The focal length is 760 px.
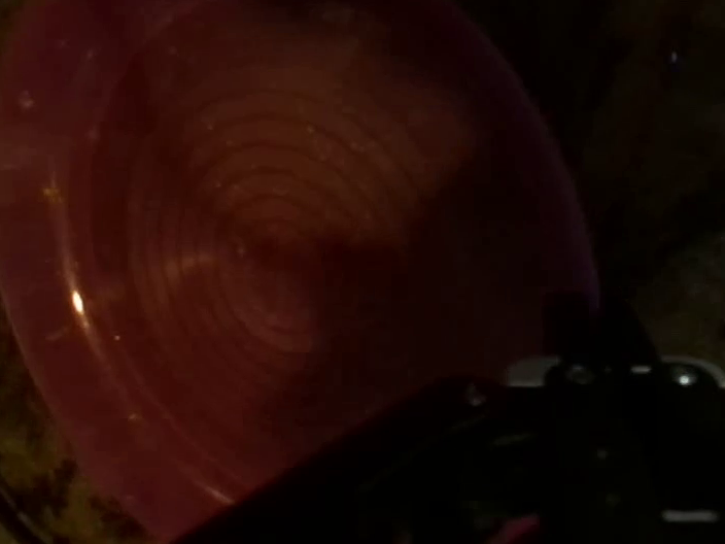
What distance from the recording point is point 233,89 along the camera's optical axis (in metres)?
0.203

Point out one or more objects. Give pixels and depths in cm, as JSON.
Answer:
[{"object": "purple plate", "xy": [265, 232], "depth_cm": 21.8}]

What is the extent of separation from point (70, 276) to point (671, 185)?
0.179 meters

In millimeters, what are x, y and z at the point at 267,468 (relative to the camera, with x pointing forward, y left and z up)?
(236, 29, -60)

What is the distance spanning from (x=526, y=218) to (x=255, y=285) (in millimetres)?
89

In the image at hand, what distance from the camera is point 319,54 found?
187mm

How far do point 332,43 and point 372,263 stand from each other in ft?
0.190

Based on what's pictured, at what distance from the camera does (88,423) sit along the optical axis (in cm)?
24.5

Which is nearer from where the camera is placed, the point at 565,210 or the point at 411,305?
the point at 565,210

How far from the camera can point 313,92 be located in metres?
0.193

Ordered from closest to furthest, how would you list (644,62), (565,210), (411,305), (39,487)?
(565,210) < (644,62) < (411,305) < (39,487)

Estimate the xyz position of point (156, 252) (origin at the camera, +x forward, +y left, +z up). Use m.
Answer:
(0.235, 0.061, 0.006)

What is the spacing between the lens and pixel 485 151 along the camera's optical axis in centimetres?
17.2

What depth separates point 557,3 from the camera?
186 millimetres

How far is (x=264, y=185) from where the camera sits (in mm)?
213

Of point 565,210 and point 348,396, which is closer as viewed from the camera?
point 565,210

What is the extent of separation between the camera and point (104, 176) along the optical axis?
9.09 inches
